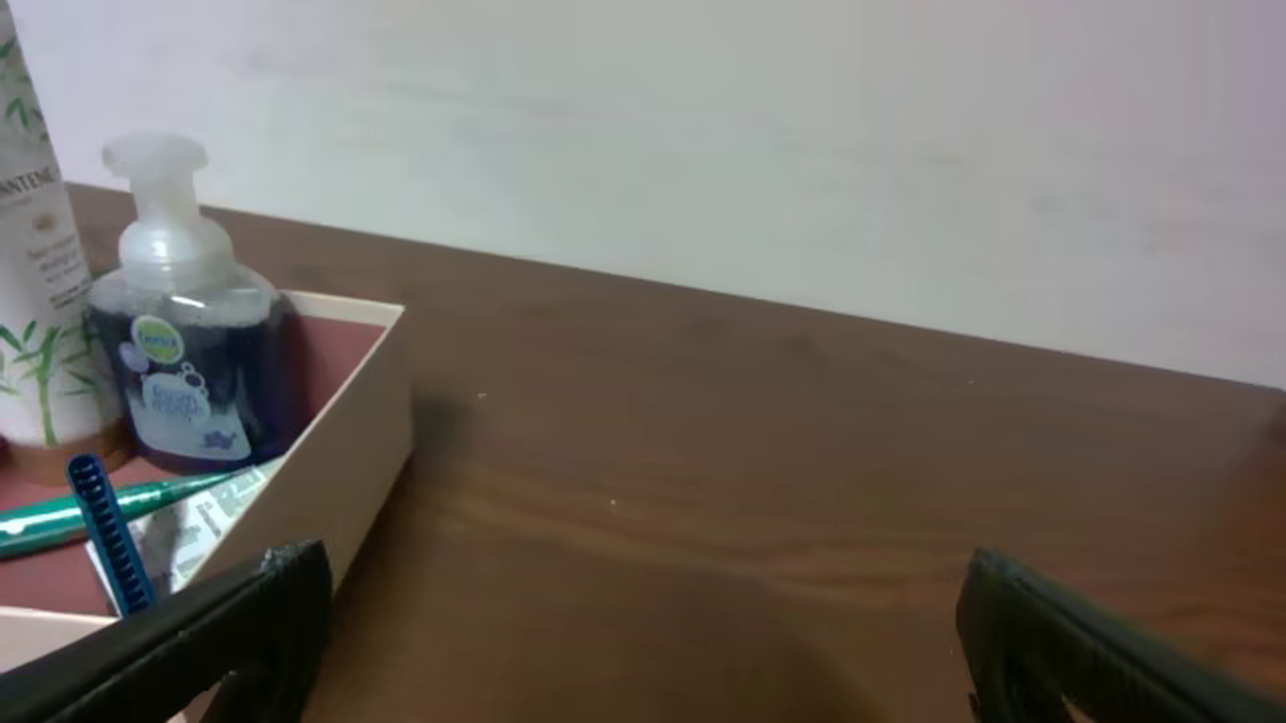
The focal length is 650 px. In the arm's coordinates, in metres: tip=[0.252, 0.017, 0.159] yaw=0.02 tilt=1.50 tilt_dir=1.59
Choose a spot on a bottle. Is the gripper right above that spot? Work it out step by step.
Bottle: at (189, 312)
Where the gripper would land: below the picture
Gap right in the picture ≈ -0.186 m
Gap up in the picture ≈ 0.182 m
Picture right, in the arm's axes = (cos(yaw), sin(yaw)) = (cos(0.02), sin(0.02)) = (1.000, 0.020)
Picture up, in the arm's axes = (-sin(yaw), cos(yaw)) = (-0.020, 1.000)
Move = gap right × picture right + gap up × picture up = -0.186 × (1.000, 0.020) + 0.182 × (-0.020, 1.000) = (-0.190, 0.178) m
Goal = tip + move = (0.252, 0.017) + (-0.190, 0.178) = (0.062, 0.195) m
Distance to move = √((-0.190)² + 0.178²) = 0.260 m
Lined up (within 0.02 m)? 0.260 ≥ 0.02, so no
